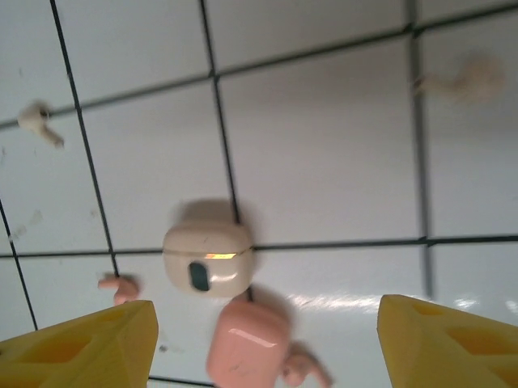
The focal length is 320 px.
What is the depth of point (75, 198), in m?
0.225
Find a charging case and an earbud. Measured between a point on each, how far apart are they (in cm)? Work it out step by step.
Charging case: pixel (207, 254), depth ≈ 17.4 cm
Earbud: pixel (299, 365), depth ≈ 18.5 cm
Gap in the image plane ≈ 8.5 cm
Depth gap = 18.5 - 17.4 = 1.1 cm
Distance = sqrt(gap in the image plane^2 + depth gap^2) = sqrt(8.5^2 + 1.1^2) = 8.6 cm
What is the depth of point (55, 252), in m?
0.242
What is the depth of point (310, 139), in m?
0.167
